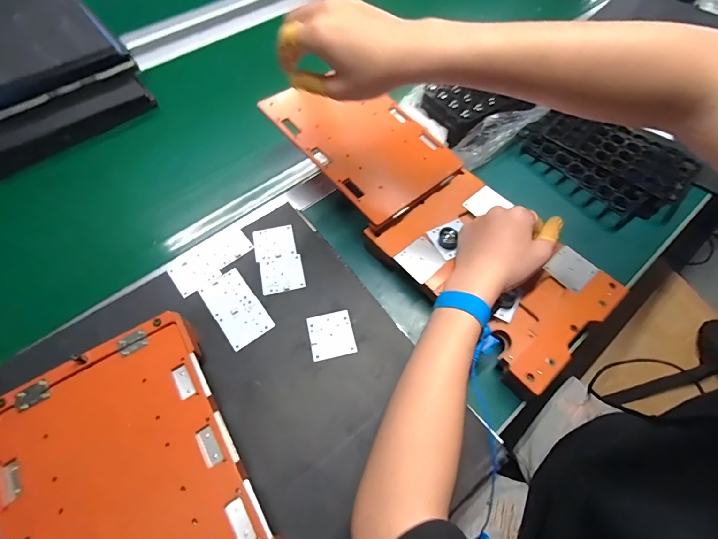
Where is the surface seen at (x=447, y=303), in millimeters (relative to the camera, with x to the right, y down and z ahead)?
(84, 32, 332)

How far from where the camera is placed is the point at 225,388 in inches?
13.34

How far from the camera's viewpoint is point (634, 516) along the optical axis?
284mm

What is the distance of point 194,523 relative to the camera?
0.849 ft

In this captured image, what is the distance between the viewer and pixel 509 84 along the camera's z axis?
291 millimetres

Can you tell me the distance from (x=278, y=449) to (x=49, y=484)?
16.9cm

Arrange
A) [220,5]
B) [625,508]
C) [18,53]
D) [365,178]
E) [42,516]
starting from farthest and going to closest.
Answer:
[220,5], [18,53], [365,178], [625,508], [42,516]

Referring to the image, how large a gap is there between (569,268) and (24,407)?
54.0 centimetres

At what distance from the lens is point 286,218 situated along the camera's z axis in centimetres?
44.1

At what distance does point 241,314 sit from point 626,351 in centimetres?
80.1

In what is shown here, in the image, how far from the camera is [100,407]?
0.30m

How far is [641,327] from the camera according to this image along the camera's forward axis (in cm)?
77.7

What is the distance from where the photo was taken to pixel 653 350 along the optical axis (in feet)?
2.47

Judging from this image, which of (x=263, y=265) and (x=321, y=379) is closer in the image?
(x=321, y=379)

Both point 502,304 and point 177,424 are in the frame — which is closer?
point 177,424

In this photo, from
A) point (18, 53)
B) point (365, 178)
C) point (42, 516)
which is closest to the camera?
point (42, 516)

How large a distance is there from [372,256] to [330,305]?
0.10 metres

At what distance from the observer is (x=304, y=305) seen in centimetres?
38.3

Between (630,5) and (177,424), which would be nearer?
(177,424)

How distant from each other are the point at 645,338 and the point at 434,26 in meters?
0.81

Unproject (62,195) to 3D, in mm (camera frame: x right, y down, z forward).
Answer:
(-504, -126, 600)

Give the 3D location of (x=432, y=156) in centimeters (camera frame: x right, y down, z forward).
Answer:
(9.5, -14.6, 45.7)

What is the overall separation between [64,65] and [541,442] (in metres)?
0.89
